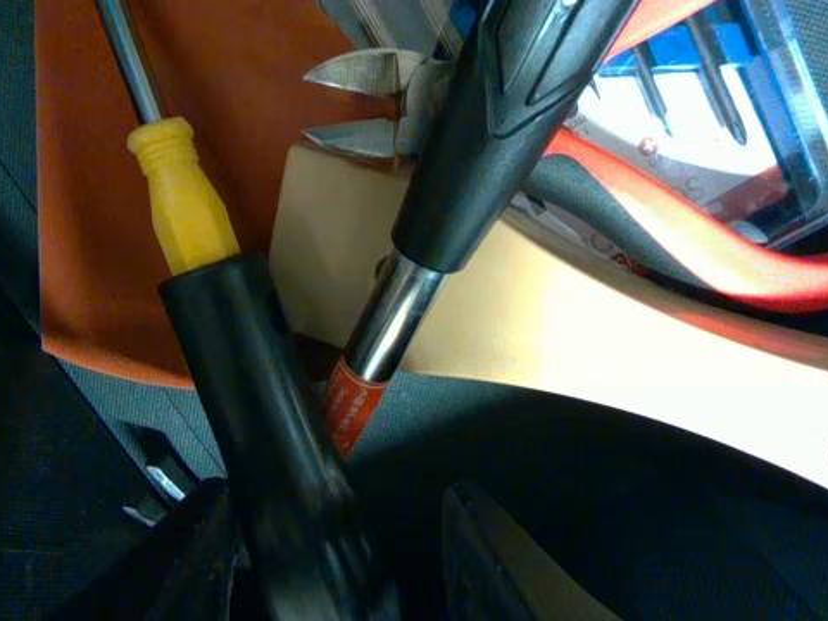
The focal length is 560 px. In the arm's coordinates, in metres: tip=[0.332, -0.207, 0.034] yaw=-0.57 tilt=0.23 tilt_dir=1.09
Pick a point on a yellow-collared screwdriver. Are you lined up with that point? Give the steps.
Yellow-collared screwdriver: pixel (240, 361)
Spot straight below the gripper: (338, 509)
Error right in the image ≈ -0.014 m
Error up in the image ≈ 0.028 m
Image right, in the arm's axes = (cos(yaw), sin(yaw)) = (cos(-0.57), sin(-0.57)) = (0.842, -0.540)
Image up, in the arm's axes = (-sin(yaw), cos(yaw)) = (0.540, 0.842)
Move = error right * image right + error up * image up = -0.014 * (0.842, -0.540) + 0.028 * (0.540, 0.842) = (0.003, 0.031) m
New position = tip + move = (0.332, -0.207) + (0.003, 0.031) = (0.335, -0.176) m
Distance to move = sqrt(0.003^2 + 0.031^2) = 0.031 m
Lined up (within 0.02 m)? 0.031 >= 0.02, so no
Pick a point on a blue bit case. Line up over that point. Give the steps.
Blue bit case: pixel (778, 128)
Spot straight below the gripper: (338, 509)
Error right in the image ≈ 0.086 m
Error up in the image ≈ 0.066 m
Image right, in the arm's axes = (cos(yaw), sin(yaw)) = (cos(-0.57), sin(-0.57)) = (0.842, -0.540)
Image up, in the arm's axes = (-sin(yaw), cos(yaw)) = (0.540, 0.842)
Move = error right * image right + error up * image up = 0.086 * (0.842, -0.540) + 0.066 * (0.540, 0.842) = (0.108, 0.009) m
New position = tip + move = (0.332, -0.207) + (0.108, 0.009) = (0.440, -0.198) m
Distance to move = sqrt(0.108^2 + 0.009^2) = 0.108 m
Lined up to begin with (within 0.02 m)? 0.108 >= 0.02, so no
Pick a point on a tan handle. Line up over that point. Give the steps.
Tan handle: pixel (616, 352)
Spot straight below the gripper: (338, 509)
Error right in the image ≈ 0.045 m
Error up in the image ≈ 0.029 m
Image right, in the arm's axes = (cos(yaw), sin(yaw)) = (cos(-0.57), sin(-0.57)) = (0.842, -0.540)
Image up, in the arm's axes = (-sin(yaw), cos(yaw)) = (0.540, 0.842)
Move = error right * image right + error up * image up = 0.045 * (0.842, -0.540) + 0.029 * (0.540, 0.842) = (0.054, 0.000) m
New position = tip + move = (0.332, -0.207) + (0.054, 0.000) = (0.386, -0.207) m
Distance to move = sqrt(0.054^2 + 0.000^2) = 0.054 m
Lined up to begin with (within 0.02 m)? 0.054 >= 0.02, so no
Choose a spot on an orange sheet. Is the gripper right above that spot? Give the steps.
Orange sheet: pixel (92, 190)
Spot straight below the gripper: (338, 509)
Error right in the image ≈ -0.049 m
Error up in the image ≈ 0.052 m
Image right, in the arm's axes = (cos(yaw), sin(yaw)) = (cos(-0.57), sin(-0.57)) = (0.842, -0.540)
Image up, in the arm's axes = (-sin(yaw), cos(yaw)) = (0.540, 0.842)
Move = error right * image right + error up * image up = -0.049 * (0.842, -0.540) + 0.052 * (0.540, 0.842) = (-0.013, 0.070) m
New position = tip + move = (0.332, -0.207) + (-0.013, 0.070) = (0.319, -0.137) m
Distance to move = sqrt((-0.013)^2 + 0.070^2) = 0.071 m
Lined up (within 0.02 m)? 0.071 >= 0.02, so no
